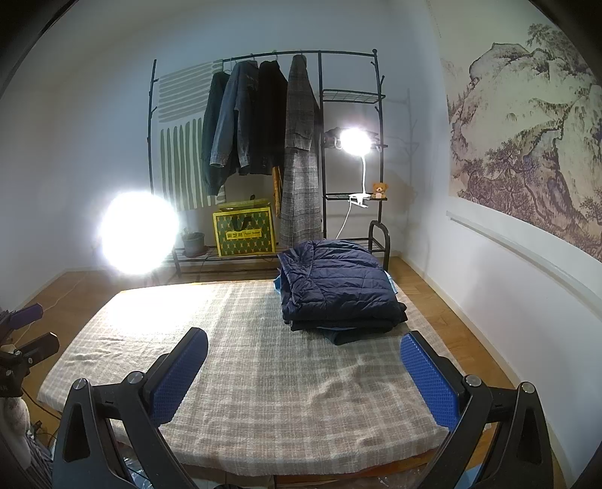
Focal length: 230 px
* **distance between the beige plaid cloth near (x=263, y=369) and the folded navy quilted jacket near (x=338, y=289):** 26.5 cm
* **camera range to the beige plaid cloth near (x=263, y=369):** 47.8 cm
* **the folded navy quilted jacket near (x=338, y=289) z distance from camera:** 57.6 cm
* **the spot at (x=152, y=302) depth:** 73.6 cm
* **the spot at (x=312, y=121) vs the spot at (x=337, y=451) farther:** the spot at (x=312, y=121)
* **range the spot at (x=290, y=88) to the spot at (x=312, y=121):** 20.5 cm
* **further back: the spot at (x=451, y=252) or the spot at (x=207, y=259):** the spot at (x=207, y=259)
